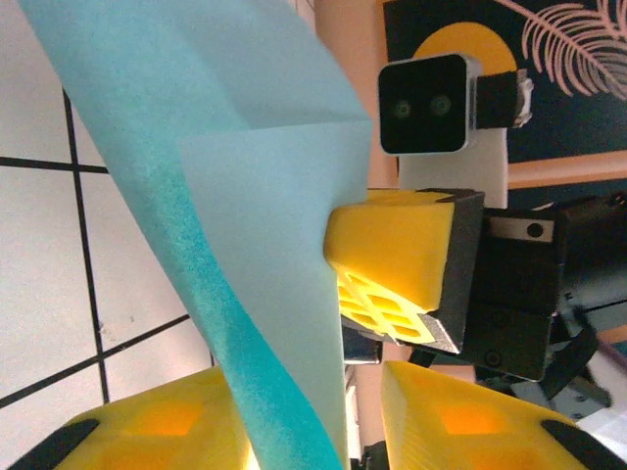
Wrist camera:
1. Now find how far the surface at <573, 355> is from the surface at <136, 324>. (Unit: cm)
Around 25.9cm.
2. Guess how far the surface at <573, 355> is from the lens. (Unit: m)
Around 0.225m.
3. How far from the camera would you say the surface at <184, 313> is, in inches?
Around 10.8in.
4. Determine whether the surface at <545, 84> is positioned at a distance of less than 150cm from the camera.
Yes.
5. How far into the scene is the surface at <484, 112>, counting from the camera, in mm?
Around 171mm.
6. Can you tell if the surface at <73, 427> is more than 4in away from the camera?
No.
